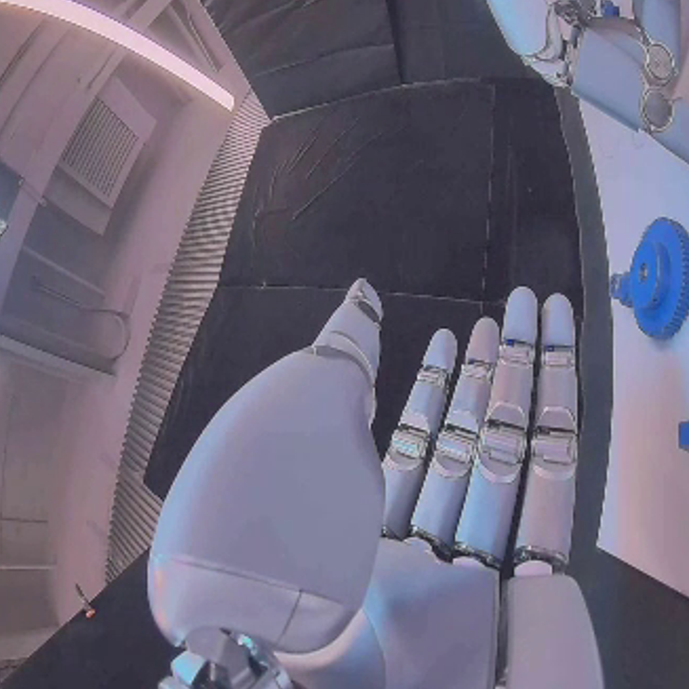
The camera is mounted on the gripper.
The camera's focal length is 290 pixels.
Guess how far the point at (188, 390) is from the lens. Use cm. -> 104.1 cm
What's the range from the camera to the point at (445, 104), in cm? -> 89.6 cm
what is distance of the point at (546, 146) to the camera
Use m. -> 0.697 m
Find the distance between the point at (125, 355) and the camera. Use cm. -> 152.2 cm
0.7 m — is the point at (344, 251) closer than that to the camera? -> no
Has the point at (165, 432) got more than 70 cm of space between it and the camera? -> yes
